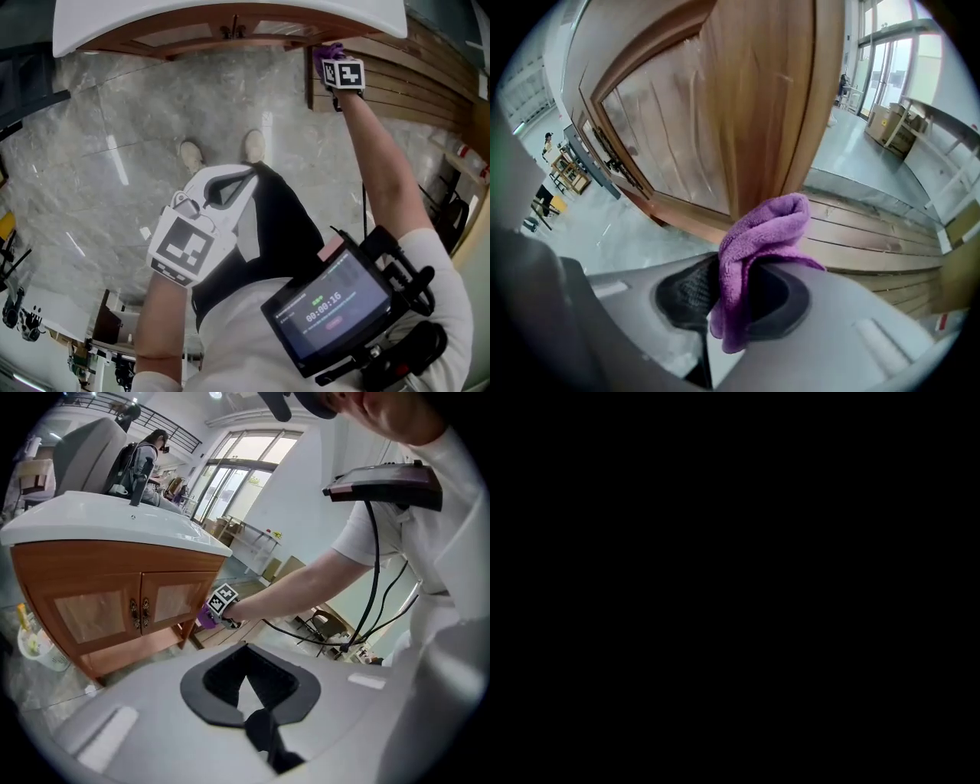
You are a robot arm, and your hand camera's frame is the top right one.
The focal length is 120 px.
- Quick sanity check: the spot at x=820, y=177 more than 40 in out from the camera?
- No.
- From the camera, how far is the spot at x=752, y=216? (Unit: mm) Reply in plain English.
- The distance between the lens and the spot at x=752, y=216 is 89 mm.
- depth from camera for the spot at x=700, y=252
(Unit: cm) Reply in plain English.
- Relative to the camera, the spot at x=700, y=252 sits at a depth of 56.0 cm.
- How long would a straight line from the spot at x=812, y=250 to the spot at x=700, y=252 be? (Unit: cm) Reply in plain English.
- Measured point to point, the spot at x=812, y=250 and the spot at x=700, y=252 are 51.9 cm apart.
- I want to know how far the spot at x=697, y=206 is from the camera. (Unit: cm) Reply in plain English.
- The depth of the spot at x=697, y=206 is 18.7 cm.
